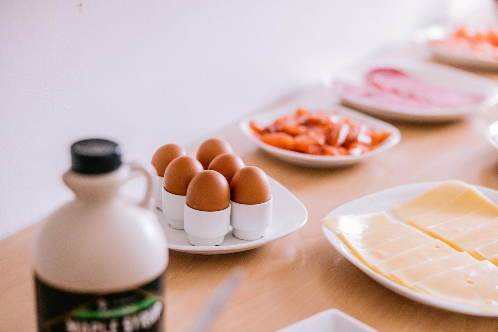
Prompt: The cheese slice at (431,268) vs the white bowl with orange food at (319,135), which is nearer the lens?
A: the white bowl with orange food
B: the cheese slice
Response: B: the cheese slice

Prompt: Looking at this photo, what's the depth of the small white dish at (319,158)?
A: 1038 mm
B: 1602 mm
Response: A: 1038 mm

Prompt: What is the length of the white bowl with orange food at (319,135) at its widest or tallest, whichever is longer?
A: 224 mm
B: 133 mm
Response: A: 224 mm

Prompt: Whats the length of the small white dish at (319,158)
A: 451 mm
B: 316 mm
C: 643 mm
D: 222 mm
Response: D: 222 mm

